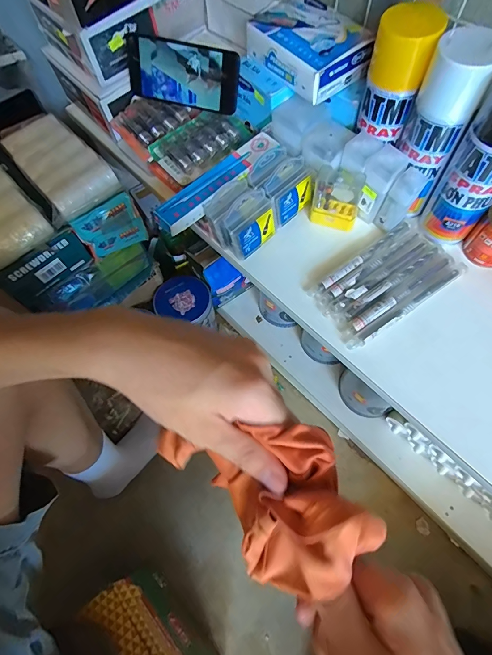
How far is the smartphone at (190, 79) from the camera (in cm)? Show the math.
Opposite edges: (128, 64), (238, 85)
Real span parallel to the image plane ≈ 16.1 cm
Span in pixels = √((238 - 128)² + (85 - 64)²) = 112 px
Focal length ≈ 350 px
Depth = focal length · real span / span in pixels = 350 · 16.1 / 112 = 50.3 cm
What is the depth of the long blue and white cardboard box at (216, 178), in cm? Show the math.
Opposite edges: (159, 227), (277, 141)
Real span parallel to the image plane ≈ 20.2 cm
Span in pixels = √((277 - 159)² + (227 - 141)²) = 146 px
Depth = focal length · real span / span in pixels = 350 · 20.2 / 146 = 48.4 cm
